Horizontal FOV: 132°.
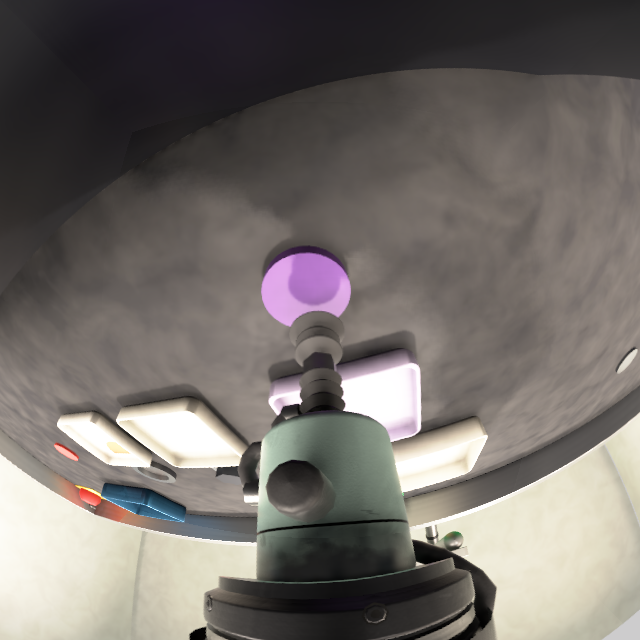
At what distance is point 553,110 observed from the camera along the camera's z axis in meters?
0.079

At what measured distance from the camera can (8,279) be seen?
10.2cm

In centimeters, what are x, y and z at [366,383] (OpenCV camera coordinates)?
(3.3, 4.5, 19.0)

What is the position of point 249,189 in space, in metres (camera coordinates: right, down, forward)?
(-0.031, -0.058, 0.111)

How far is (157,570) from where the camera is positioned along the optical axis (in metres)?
2.763

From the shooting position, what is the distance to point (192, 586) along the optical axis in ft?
8.389

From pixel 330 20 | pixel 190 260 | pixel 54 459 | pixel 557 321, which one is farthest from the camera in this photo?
pixel 54 459

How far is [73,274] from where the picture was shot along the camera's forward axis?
125mm

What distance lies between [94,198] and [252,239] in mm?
92

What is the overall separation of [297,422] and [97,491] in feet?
2.744

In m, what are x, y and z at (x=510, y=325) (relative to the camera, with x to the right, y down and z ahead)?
(0.139, 0.004, 0.170)

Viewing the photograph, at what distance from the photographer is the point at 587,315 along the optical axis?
171 mm

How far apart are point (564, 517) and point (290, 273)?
181.30 inches

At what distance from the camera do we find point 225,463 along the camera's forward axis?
0.796 ft

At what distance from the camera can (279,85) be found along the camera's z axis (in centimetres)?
6.7

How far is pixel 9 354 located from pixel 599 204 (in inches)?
21.55

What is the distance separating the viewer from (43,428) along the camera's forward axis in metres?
0.262

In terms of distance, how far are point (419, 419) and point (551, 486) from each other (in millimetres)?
4435

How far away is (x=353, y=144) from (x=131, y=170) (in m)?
0.103

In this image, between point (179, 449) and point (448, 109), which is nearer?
point (448, 109)

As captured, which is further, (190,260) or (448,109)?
(190,260)

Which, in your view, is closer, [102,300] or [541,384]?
[102,300]

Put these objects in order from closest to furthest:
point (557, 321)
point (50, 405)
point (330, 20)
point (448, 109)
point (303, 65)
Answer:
point (330, 20) → point (303, 65) → point (448, 109) → point (557, 321) → point (50, 405)
